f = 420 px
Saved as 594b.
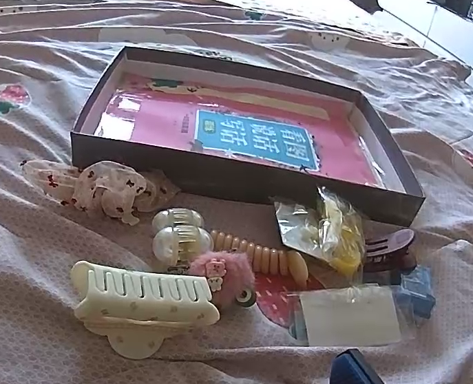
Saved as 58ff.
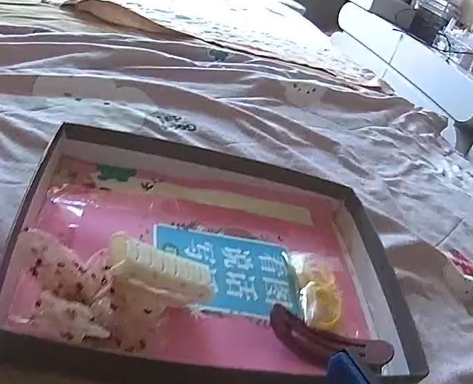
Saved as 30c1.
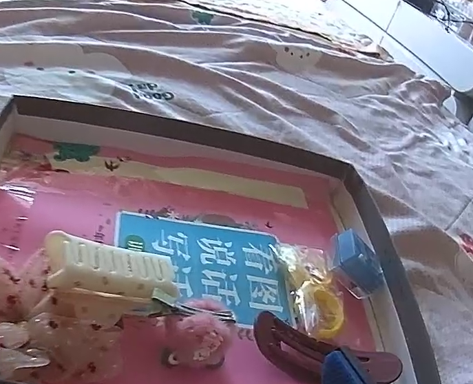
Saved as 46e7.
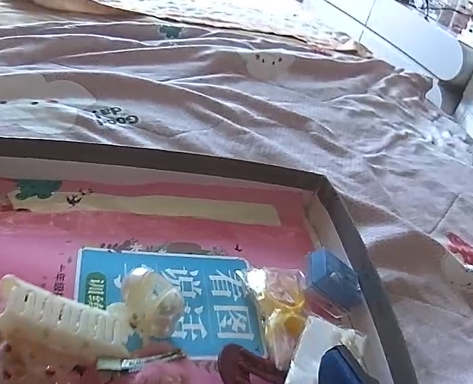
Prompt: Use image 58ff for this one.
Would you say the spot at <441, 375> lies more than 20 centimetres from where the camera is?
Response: yes

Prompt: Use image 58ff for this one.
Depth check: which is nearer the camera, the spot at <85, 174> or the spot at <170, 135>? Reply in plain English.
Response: The spot at <85, 174> is nearer.

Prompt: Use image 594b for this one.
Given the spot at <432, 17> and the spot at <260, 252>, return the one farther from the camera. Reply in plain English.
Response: The spot at <432, 17>, I'd say.

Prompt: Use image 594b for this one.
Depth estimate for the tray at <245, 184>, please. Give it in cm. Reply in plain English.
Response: I'd estimate 33.1 centimetres.

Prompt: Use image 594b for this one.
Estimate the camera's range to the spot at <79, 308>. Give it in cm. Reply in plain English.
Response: The depth is 17.9 centimetres.

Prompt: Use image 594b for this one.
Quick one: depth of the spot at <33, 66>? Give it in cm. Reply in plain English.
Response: It's about 44.3 centimetres away.

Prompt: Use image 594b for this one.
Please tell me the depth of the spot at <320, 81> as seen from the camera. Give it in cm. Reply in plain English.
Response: About 52.0 centimetres from the camera.

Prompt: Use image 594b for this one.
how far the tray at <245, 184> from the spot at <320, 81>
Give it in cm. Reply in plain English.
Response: ~25.3 centimetres

